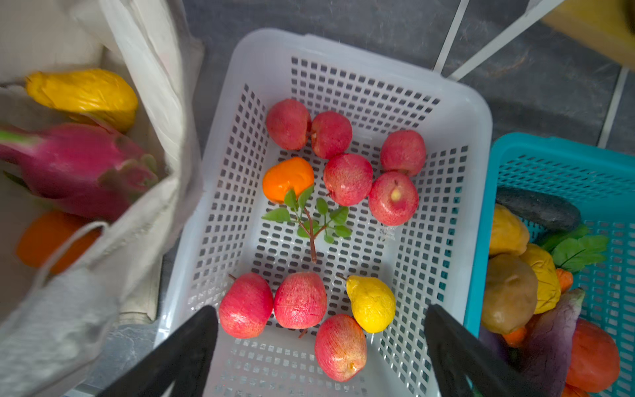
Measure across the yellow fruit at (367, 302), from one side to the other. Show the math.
Actual span ~ 5.1 cm
Edge pixels: (351, 307), (393, 296)
Span in the image = sqrt((393 - 351)**2 + (307 - 296)**2) = 43 px
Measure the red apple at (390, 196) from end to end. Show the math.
Actual span ~ 5.8 cm
Edge pixels: (377, 178), (407, 220)
Span in the image = sqrt((407 - 377)**2 + (220 - 178)**2) = 52 px
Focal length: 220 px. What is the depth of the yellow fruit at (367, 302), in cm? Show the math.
Depth = focal length * actual span / span in the image = 220 * 5.1 / 43 = 26.1 cm
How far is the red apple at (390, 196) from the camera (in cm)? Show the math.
Depth = focal length * actual span / span in the image = 220 * 5.8 / 52 = 24.5 cm
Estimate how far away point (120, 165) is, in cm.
21.6
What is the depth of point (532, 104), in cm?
34.8
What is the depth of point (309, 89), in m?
0.262
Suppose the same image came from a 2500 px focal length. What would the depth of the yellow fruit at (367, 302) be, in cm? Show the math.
Depth = focal length * actual span / span in the image = 2500 * 5.1 / 43 = 296.5 cm
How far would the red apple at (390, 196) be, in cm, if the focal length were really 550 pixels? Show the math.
Depth = focal length * actual span / span in the image = 550 * 5.8 / 52 = 61.3 cm
